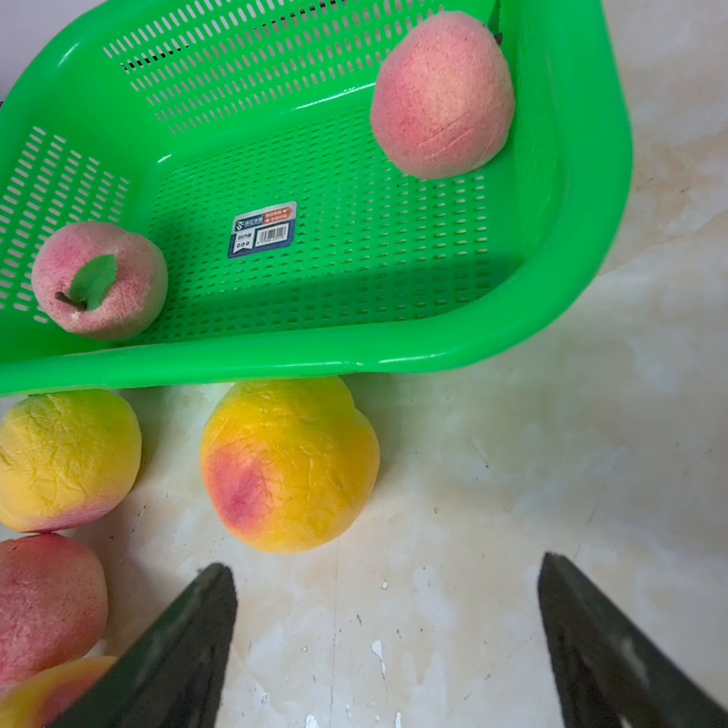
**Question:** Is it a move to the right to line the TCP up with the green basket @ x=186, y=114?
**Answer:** no

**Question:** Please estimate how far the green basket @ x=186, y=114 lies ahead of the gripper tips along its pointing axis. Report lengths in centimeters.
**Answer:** 31.7 centimeters

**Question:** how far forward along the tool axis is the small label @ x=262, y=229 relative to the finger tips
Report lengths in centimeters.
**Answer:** 24.1 centimeters

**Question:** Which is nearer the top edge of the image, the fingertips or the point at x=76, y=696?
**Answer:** the fingertips

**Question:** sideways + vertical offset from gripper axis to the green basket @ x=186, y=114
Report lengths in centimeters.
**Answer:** 16.7 centimeters to the left / 10.1 centimeters up

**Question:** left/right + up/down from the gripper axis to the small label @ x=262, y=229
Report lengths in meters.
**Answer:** 0.092 meters to the left / 0.030 meters up

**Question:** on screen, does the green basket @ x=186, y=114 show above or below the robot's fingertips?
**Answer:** above

